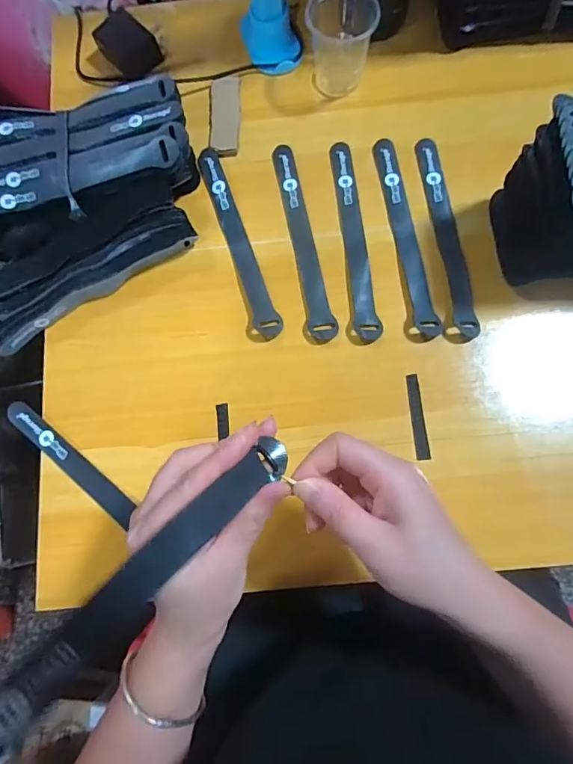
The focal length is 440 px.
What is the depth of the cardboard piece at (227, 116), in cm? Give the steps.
Edge pixels: (225, 77), (224, 157)
True span ≈ 8.2 cm
Span in the image = √((225 − 224)² + (157 − 77)²) = 80 px
Depth = focal length × true span / span in the image = 440 × 8.2 / 80 = 45.1 cm
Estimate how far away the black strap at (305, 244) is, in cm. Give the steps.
Edge pixels: (276, 147), (325, 342)
True span ≈ 18.6 cm
Span in the image = √((325 − 276)² + (342 − 147)²) = 201 px
Depth = focal length × true span / span in the image = 440 × 18.6 / 201 = 40.7 cm
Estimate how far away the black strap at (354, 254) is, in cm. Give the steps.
Edge pixels: (334, 144), (370, 343)
True span ≈ 18.6 cm
Span in the image = √((370 − 334)² + (343 − 144)²) = 202 px
Depth = focal length × true span / span in the image = 440 × 18.6 / 202 = 40.5 cm
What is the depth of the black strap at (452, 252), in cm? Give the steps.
Edge pixels: (425, 139), (471, 340)
True span ≈ 18.7 cm
Span in the image = √((471 − 425)² + (340 − 139)²) = 206 px
Depth = focal length × true span / span in the image = 440 × 18.7 / 206 = 39.9 cm
